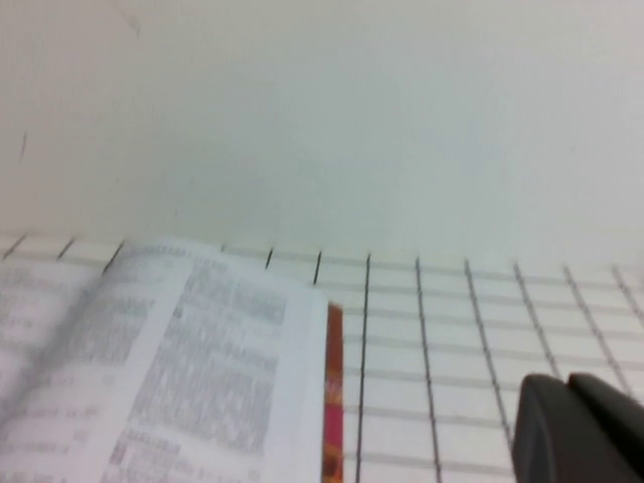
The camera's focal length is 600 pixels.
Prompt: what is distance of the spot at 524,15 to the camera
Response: 19.7 in

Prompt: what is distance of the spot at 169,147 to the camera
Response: 22.4 in

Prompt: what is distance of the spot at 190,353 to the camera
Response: 15.4 in

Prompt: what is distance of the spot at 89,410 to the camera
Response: 12.9 in

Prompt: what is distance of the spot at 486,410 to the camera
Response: 16.6 in

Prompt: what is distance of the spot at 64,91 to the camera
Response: 21.5 in

